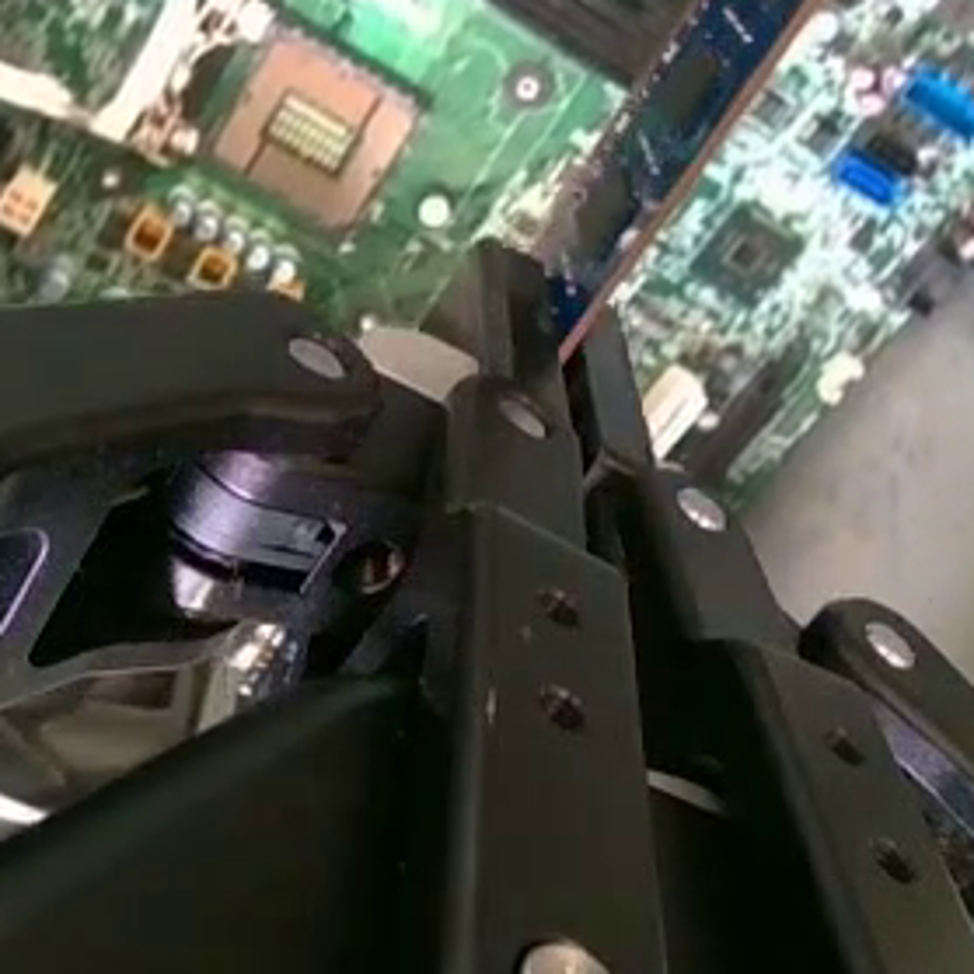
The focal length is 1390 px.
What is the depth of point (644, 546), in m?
0.12
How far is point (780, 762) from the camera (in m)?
0.09
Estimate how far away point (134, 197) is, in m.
0.35
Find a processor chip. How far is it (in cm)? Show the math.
Pixel: (315, 134)
Endpoints: (245, 88), (385, 174)
Size in pixels = sqrt((385 - 245)**2 + (174 - 88)**2) = 164 px
Real size ~ 3.9 cm
Distance = focal length * real size / size in pixels = 1390 * 3.9 / 164 = 33.1 cm
